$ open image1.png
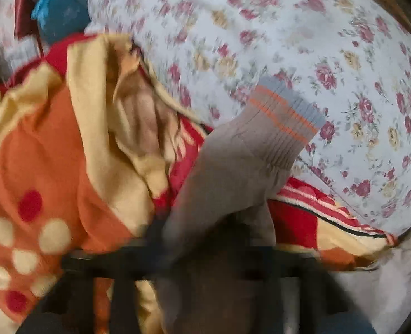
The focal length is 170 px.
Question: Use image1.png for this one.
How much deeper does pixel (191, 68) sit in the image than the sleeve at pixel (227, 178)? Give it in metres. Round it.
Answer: 0.08 m

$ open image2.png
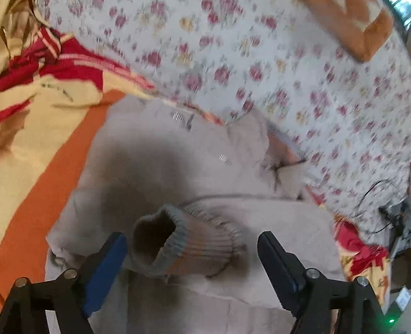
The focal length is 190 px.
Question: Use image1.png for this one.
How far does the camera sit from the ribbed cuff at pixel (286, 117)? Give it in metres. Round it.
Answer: 0.10 m

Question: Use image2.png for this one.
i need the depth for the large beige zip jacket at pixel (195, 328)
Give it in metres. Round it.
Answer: 0.13 m

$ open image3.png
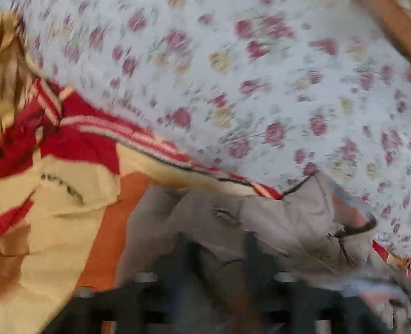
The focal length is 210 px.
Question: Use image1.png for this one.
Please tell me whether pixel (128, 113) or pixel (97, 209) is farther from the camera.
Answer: pixel (128, 113)

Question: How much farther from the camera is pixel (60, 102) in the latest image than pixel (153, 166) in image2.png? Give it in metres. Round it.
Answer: 0.06 m

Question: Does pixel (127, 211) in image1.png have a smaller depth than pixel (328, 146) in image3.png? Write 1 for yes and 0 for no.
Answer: 1

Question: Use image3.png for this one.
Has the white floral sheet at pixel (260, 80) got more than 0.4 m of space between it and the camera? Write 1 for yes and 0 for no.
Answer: 0

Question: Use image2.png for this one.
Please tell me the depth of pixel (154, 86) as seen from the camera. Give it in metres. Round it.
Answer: 0.29 m

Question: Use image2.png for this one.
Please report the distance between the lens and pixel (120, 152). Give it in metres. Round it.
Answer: 0.15 m

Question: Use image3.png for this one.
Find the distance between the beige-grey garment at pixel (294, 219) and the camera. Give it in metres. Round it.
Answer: 0.23 m

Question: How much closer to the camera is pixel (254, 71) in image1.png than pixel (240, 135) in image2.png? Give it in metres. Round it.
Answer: 0.13 m

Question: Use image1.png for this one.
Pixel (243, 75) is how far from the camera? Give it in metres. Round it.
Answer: 0.16 m

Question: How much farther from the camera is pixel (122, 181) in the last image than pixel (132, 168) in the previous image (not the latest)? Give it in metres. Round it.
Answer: 0.05 m

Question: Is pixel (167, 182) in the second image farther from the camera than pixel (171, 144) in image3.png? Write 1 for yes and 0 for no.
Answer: 0

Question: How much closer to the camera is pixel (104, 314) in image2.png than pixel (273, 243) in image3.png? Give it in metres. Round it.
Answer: 0.11 m

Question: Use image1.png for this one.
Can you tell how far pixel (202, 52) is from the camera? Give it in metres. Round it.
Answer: 0.17 m

